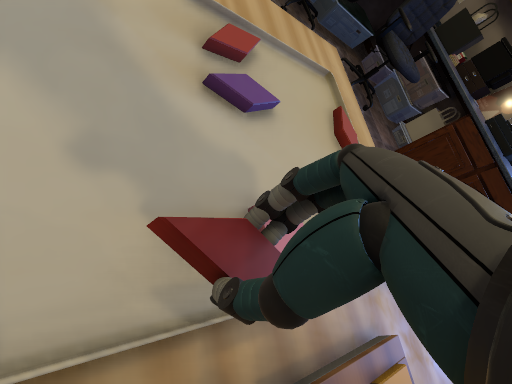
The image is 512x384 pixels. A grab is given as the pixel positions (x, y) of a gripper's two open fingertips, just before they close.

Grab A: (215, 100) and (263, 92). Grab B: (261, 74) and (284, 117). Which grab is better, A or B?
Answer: A

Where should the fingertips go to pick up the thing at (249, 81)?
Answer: [[230, 72], [255, 120]]

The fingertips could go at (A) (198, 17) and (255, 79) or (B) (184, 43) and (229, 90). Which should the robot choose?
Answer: A

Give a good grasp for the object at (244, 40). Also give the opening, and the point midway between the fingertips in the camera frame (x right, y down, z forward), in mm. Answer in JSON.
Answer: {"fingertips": [[212, 25], [250, 66]], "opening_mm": 58, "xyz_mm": [-27, -161, 321]}

